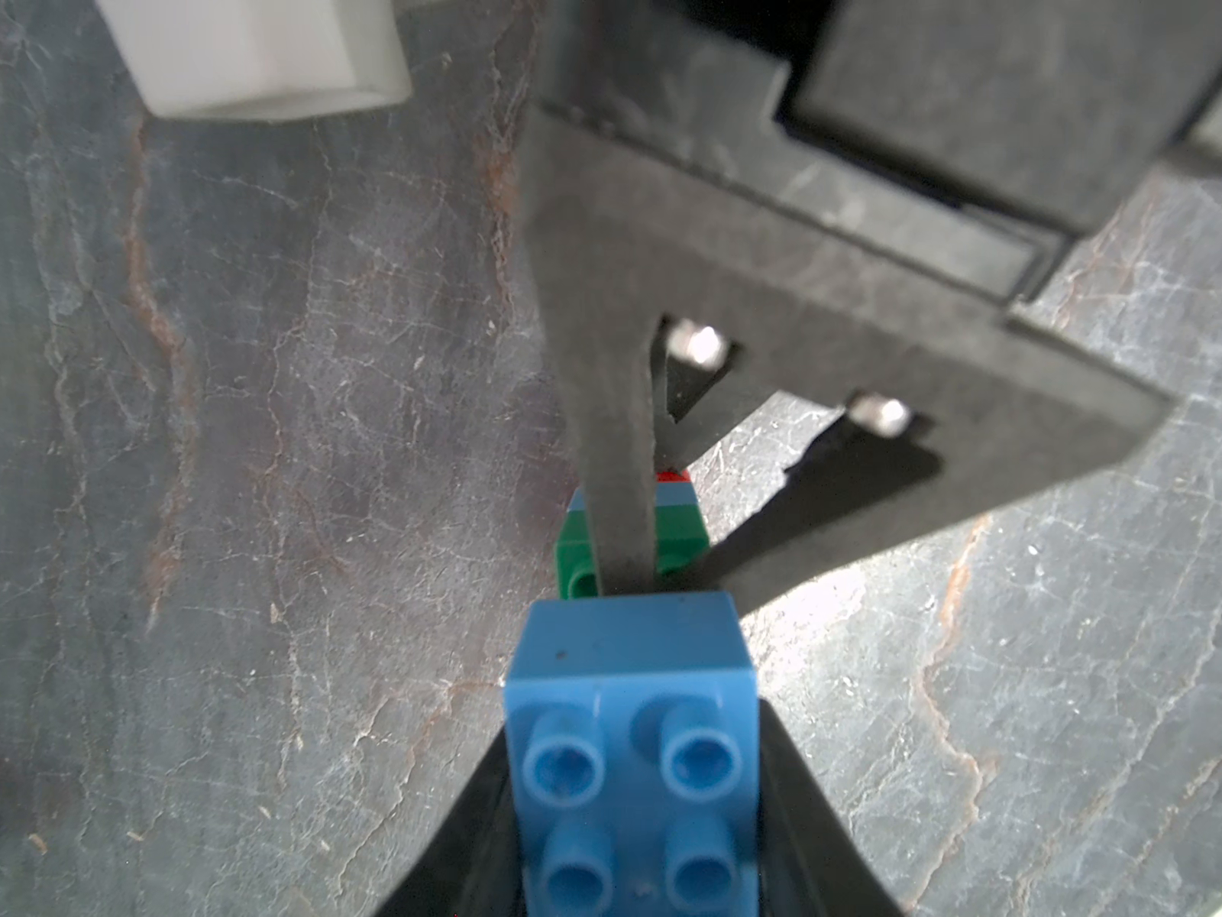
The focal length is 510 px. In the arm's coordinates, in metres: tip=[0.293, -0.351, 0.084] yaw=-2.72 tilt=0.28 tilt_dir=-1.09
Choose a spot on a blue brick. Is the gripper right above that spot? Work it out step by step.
Blue brick: pixel (629, 699)
Where the gripper would land: (635, 736)
Error right in the image ~ -0.001 m
Error up in the image ~ 0.023 m
Image right, in the arm's axes = (cos(yaw), sin(yaw)) = (cos(-2.72), sin(-2.72)) = (-0.912, -0.409)
Image up, in the arm's axes = (-sin(yaw), cos(yaw)) = (0.409, -0.912)
Move = error right * image right + error up * image up = -0.001 * (-0.912, -0.409) + 0.023 * (0.409, -0.912) = (0.010, -0.021) m
New position = tip + move = (0.293, -0.351) + (0.010, -0.021) = (0.303, -0.372) m
Distance to move = sqrt(0.010**2 + (-0.021)**2) = 0.023 m
Lined up (within 0.02 m)? 0.023 >= 0.02, so no
